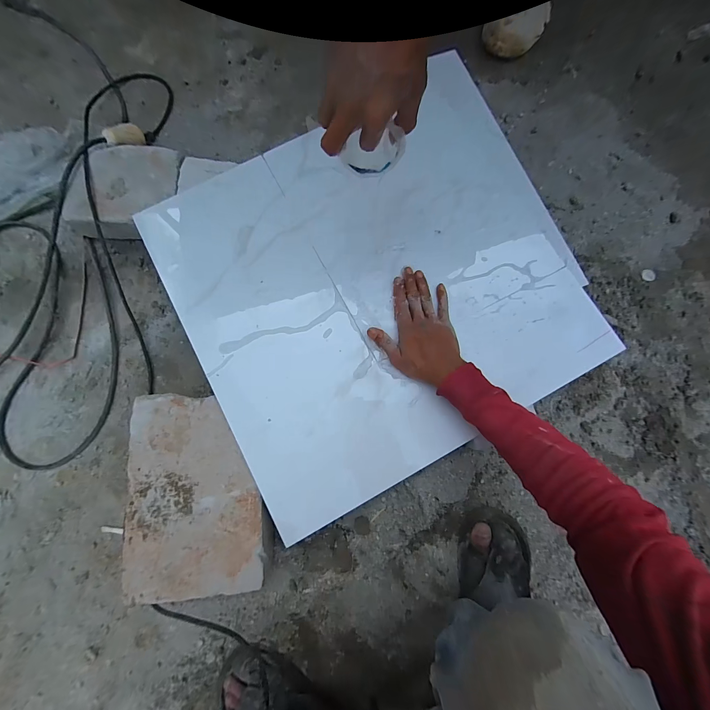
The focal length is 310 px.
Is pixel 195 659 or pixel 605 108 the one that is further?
pixel 605 108

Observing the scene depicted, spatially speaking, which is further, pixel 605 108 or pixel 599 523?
pixel 605 108

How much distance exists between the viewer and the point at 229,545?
17.41 inches

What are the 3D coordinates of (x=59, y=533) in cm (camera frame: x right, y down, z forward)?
(-50.0, 30.2, 51.7)

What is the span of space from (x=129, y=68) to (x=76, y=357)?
62.8cm

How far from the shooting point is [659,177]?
0.641 m

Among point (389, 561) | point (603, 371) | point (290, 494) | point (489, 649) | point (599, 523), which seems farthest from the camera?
point (603, 371)

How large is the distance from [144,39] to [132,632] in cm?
114.4

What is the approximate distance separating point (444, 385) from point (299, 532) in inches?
11.65

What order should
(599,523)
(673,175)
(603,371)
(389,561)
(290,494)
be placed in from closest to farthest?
(599,523) < (290,494) < (389,561) < (603,371) < (673,175)

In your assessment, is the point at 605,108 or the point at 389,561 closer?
the point at 389,561

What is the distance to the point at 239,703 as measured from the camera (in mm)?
440

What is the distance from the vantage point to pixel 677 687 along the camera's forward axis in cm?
18.1

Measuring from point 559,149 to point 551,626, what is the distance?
2.670 ft

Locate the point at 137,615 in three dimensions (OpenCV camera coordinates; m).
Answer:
(-0.350, 0.419, 0.490)

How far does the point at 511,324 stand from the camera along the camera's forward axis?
48.7 centimetres

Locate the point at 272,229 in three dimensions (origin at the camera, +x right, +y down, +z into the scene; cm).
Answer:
(-14.1, -21.5, 52.2)

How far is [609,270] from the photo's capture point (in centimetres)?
59.0

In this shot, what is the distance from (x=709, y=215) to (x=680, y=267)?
0.127m

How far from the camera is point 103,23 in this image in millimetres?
666

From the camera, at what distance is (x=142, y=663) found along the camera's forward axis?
478 millimetres

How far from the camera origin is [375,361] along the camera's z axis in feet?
1.575

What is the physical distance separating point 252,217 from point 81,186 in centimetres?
30.2
